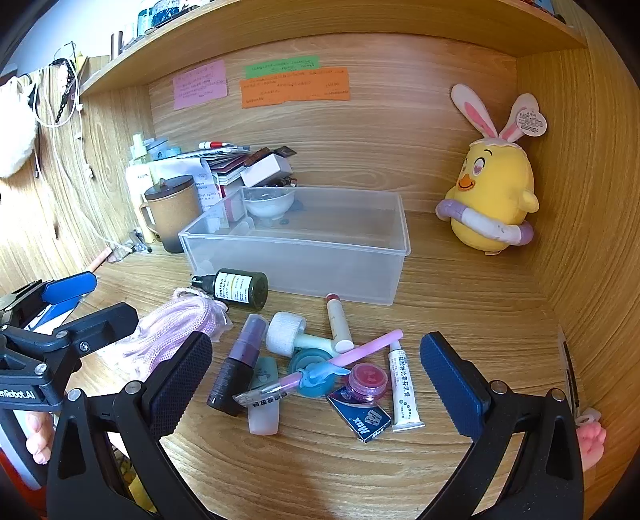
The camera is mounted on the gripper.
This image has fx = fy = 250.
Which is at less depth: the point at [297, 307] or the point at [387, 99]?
the point at [297, 307]
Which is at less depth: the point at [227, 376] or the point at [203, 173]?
the point at [227, 376]
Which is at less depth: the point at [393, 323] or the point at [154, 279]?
the point at [393, 323]
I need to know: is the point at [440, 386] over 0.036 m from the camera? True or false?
true
